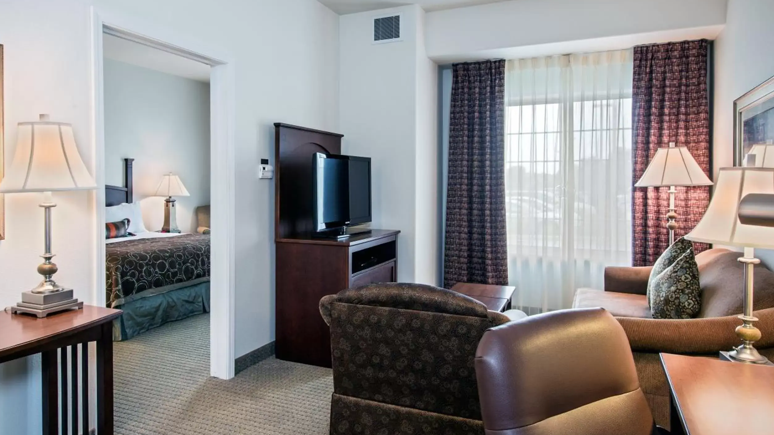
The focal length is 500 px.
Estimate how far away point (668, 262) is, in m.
2.984
